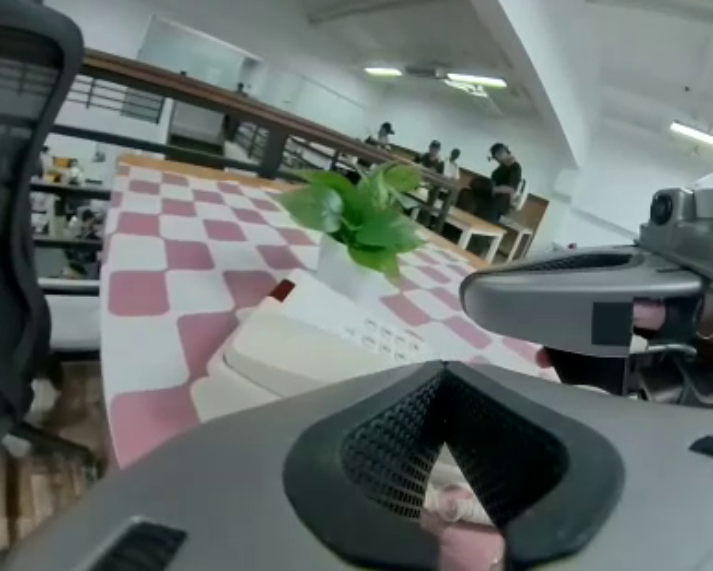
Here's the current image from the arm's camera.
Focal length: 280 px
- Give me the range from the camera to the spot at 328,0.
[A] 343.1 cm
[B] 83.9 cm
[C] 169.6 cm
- A
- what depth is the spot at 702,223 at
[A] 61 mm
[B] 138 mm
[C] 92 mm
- A
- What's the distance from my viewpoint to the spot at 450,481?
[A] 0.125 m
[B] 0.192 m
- B
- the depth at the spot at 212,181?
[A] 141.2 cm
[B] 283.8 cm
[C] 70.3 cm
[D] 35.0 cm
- C
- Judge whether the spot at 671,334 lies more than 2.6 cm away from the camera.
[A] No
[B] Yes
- B
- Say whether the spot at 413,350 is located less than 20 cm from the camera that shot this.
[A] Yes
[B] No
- B
